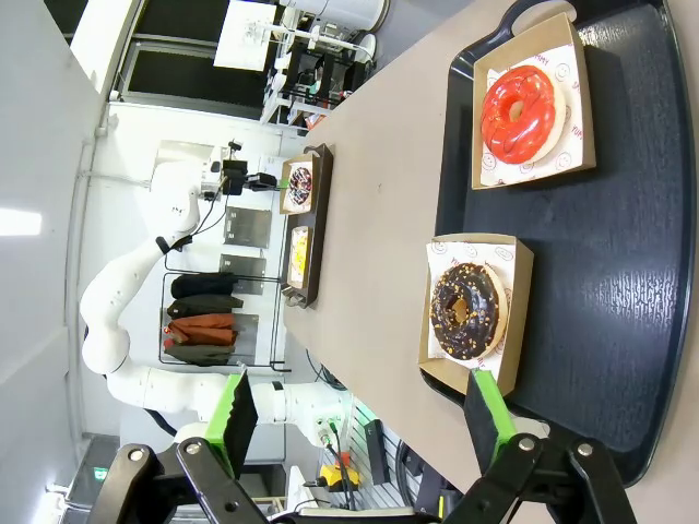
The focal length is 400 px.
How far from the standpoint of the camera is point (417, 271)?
1.683 feet

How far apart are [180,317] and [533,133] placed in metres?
3.957

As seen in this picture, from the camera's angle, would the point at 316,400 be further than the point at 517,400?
Yes

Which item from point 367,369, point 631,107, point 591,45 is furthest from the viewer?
point 367,369

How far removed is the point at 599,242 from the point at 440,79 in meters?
0.338

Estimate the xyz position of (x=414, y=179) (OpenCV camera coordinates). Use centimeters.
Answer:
(9.0, -12.8, 54.2)

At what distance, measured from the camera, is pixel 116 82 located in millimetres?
3812

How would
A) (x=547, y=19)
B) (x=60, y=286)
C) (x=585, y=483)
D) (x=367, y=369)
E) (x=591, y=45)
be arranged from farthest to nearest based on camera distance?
(x=60, y=286) > (x=367, y=369) > (x=547, y=19) > (x=591, y=45) > (x=585, y=483)

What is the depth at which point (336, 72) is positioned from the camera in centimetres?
322.9

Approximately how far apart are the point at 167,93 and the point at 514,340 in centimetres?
496.2

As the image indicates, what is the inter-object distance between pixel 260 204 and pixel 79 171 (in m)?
2.111

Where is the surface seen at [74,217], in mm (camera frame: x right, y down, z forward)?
(-2921, -565, 3468)

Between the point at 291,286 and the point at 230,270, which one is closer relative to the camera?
the point at 291,286

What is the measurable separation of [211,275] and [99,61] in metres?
2.797

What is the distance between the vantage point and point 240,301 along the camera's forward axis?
4.014 m

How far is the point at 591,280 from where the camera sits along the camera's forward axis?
0.266 metres

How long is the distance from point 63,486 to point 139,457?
15.410 feet

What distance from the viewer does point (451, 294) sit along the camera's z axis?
1.250 feet

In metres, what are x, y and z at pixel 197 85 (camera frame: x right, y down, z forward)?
(-1.867, -2.256, 4.218)

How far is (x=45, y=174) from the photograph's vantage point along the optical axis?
2.672 m

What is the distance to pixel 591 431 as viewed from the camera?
0.247 m

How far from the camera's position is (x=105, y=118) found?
3.738 meters

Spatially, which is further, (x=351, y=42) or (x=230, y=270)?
(x=230, y=270)
